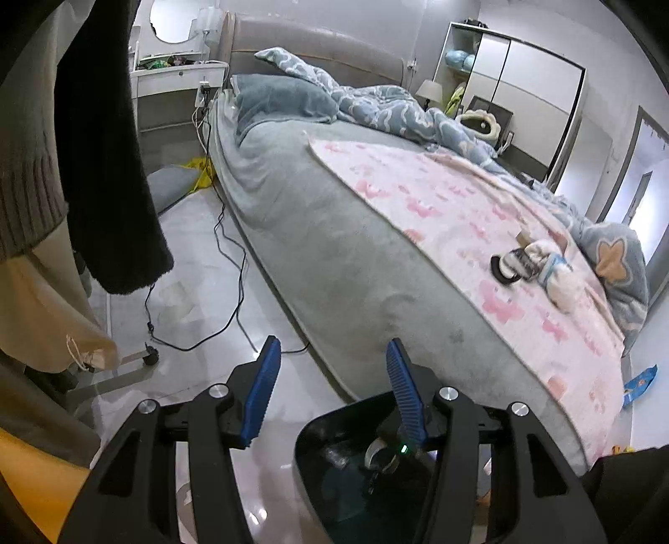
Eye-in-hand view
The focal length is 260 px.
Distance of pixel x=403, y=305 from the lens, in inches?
13.1 inches
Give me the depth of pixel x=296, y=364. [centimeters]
62.4 centimeters
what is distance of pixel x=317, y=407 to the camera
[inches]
21.7 inches
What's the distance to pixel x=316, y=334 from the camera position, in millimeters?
539 millimeters
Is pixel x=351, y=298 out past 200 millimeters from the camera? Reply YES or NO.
YES
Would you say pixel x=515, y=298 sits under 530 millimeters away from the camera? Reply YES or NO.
YES
